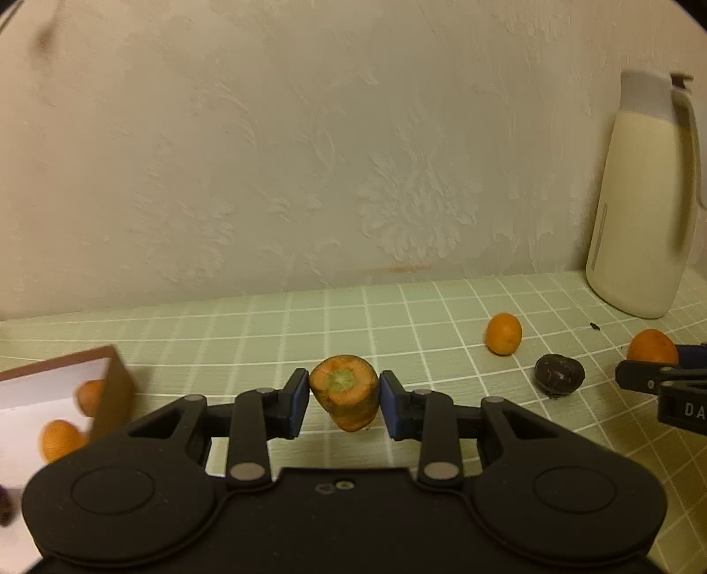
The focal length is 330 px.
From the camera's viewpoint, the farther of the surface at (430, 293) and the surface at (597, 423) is the surface at (430, 293).
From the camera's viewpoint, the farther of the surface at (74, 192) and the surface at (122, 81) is the surface at (74, 192).
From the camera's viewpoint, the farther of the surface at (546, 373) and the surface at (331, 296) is the surface at (331, 296).
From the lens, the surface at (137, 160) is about 28.7 cm away.
